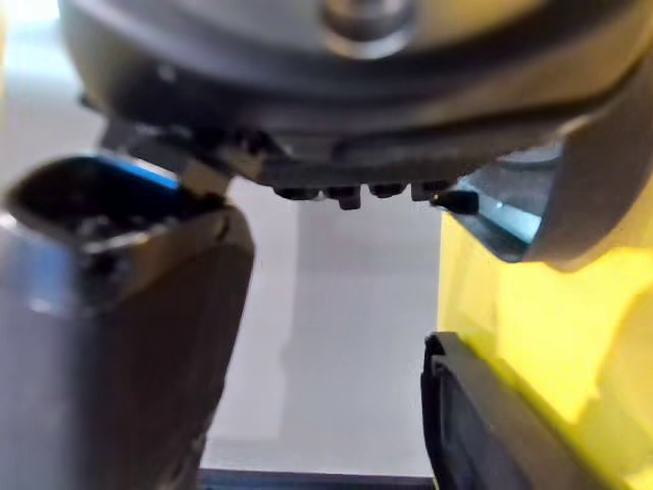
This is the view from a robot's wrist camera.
At what distance from the camera does the spot at x=610, y=101 appear?
Answer: About 5.5 centimeters
How long would a straight line from the spot at x=163, y=341 to the spot at x=610, y=101 be?
Answer: About 9.3 centimeters
quick q: the spot at x=503, y=387 farther from cam than the spot at x=266, y=169? Write 1 for yes and 0 for no.
Answer: 1
What's the distance to the spot at x=609, y=86 from the camera position?
Answer: About 5.2 centimeters
For this image, determine the depth of the spot at x=163, y=341.
Answer: About 5.7 centimeters
is the camera less than 40 centimeters away from the spot at x=499, y=462
Write 1 for yes and 0 for no.
Answer: 1
